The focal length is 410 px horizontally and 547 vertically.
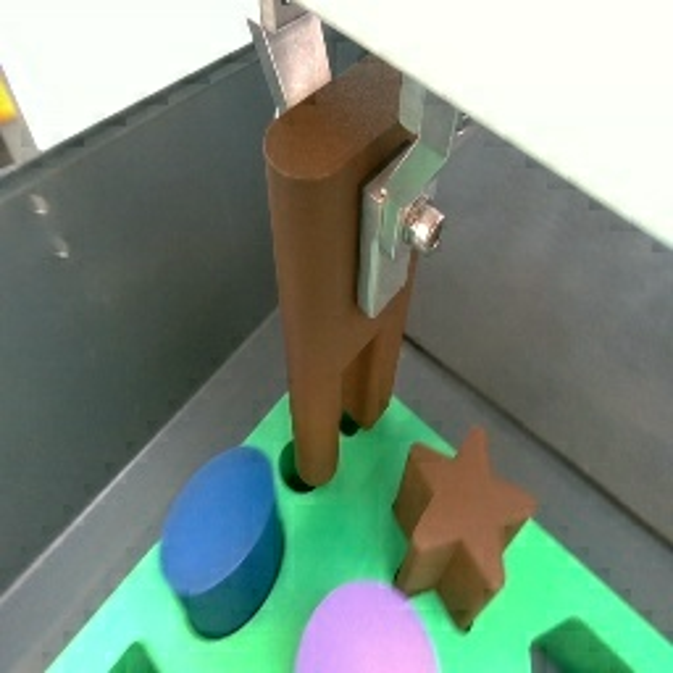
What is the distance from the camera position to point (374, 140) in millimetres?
108

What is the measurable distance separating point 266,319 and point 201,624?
0.670ft

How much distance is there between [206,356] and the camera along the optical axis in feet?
1.01

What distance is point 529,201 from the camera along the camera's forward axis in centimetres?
29.4

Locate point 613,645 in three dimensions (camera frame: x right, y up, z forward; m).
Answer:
(0.133, -0.108, 0.189)

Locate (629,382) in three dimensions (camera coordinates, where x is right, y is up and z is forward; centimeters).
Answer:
(19.8, -2.3, 26.7)

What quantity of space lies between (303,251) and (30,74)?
0.22m

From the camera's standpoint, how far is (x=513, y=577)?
0.20 meters

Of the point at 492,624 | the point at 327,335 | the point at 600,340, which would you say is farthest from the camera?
the point at 600,340

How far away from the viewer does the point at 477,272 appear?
0.31 metres

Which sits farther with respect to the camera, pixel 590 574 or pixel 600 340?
pixel 600 340

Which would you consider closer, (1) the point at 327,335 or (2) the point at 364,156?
(2) the point at 364,156

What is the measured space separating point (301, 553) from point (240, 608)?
0.130 feet

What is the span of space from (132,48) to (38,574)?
25.5 cm

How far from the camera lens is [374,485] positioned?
8.85 inches

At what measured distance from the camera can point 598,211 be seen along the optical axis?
0.902ft

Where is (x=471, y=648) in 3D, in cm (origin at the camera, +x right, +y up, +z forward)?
(6.6, -10.7, 18.7)

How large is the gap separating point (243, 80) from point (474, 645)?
0.928 feet

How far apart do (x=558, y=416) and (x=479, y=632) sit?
14.6 cm

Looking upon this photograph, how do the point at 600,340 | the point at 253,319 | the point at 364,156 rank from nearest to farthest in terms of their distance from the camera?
the point at 364,156 < the point at 600,340 < the point at 253,319

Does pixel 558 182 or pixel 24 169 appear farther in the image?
pixel 558 182

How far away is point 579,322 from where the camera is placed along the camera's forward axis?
0.28 m

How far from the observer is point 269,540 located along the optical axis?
0.17 meters
